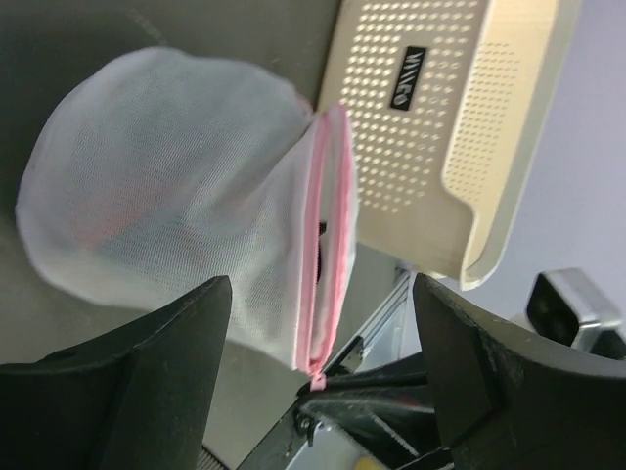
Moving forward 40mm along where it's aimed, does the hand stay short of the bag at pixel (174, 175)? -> yes
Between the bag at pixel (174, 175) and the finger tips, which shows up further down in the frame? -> the finger tips
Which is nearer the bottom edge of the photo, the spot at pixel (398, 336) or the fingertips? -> the spot at pixel (398, 336)
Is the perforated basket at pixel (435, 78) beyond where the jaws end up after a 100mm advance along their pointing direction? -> yes
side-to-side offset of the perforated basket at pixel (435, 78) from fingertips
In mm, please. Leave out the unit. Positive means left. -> -100
